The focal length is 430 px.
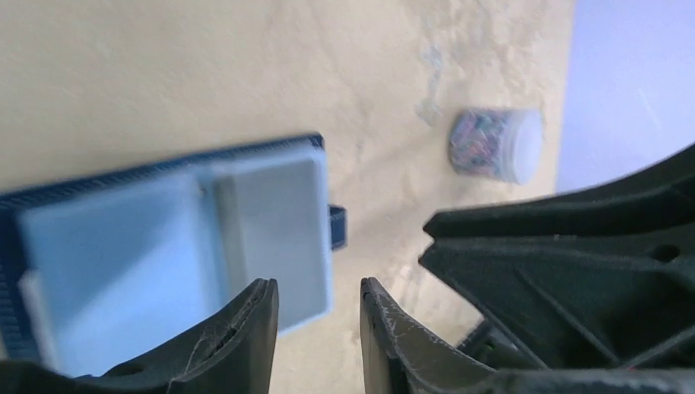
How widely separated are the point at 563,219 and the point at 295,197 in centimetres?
12.1

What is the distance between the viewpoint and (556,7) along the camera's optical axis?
501 millimetres

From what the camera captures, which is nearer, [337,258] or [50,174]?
[50,174]

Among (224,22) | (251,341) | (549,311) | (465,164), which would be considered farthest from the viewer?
(465,164)

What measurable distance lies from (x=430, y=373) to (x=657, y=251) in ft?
0.380

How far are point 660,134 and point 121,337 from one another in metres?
0.628

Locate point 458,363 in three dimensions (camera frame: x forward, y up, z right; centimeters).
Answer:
(7.5, -3.0, 2.0)

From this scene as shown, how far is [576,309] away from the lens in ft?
0.526

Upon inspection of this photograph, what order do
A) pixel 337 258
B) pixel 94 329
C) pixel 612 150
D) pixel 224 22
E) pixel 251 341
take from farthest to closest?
pixel 612 150 → pixel 337 258 → pixel 224 22 → pixel 94 329 → pixel 251 341

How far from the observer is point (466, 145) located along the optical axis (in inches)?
13.64

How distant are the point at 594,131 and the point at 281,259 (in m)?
0.542

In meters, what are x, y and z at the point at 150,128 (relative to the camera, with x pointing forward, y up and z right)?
(0.167, 0.027, -0.077)

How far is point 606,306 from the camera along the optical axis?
157 millimetres

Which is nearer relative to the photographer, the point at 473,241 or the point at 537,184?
the point at 473,241

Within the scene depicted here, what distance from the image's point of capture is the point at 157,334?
0.163 metres

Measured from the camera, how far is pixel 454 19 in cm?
32.8

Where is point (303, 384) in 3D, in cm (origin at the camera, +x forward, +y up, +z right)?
(26.4, -11.8, -2.8)

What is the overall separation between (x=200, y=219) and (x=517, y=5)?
1.238 ft

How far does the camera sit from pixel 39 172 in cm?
14.0

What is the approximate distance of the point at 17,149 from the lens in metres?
0.135

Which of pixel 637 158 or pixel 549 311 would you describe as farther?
pixel 637 158

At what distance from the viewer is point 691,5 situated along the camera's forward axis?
495 mm
